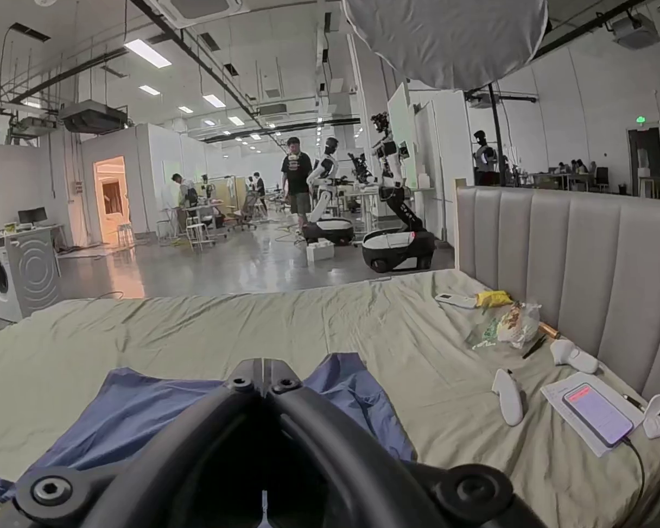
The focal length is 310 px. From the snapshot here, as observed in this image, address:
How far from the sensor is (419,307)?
983 millimetres

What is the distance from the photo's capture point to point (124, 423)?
45.7cm

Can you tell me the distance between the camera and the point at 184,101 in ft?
21.836

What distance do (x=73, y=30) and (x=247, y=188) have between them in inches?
223.31

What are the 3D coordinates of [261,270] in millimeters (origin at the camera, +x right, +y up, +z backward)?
(-800, -85, -3550)

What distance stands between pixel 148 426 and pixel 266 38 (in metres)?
8.515

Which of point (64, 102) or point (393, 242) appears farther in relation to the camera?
point (64, 102)

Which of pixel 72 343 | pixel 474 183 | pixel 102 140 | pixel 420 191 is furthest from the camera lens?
pixel 102 140

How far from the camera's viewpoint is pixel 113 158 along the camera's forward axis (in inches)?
237.95

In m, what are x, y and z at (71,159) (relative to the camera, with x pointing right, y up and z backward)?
(-6.433, 2.569, -5.532)

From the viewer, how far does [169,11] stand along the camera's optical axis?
2.401 m

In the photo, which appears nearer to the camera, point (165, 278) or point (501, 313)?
point (501, 313)

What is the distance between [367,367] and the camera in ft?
2.276

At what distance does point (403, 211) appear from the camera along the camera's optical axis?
2980 millimetres

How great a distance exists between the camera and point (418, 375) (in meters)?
0.643

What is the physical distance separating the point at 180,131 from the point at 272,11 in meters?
3.980

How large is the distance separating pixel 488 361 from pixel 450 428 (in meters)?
0.230
